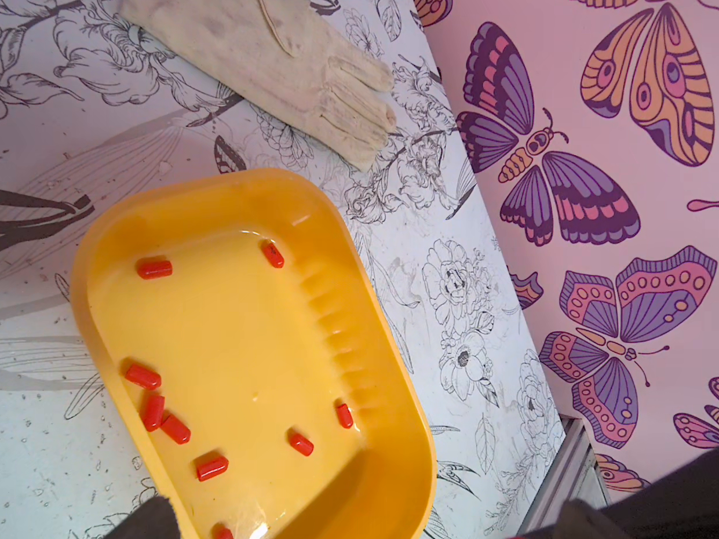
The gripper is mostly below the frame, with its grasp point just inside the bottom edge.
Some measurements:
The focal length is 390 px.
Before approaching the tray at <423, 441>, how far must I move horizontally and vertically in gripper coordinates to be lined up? 4.1 cm to the right / 13.1 cm down
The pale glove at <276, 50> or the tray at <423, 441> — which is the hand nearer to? the tray
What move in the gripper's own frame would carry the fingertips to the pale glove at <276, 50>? 8.1 cm to the left / 11.7 cm up / 33.7 cm forward
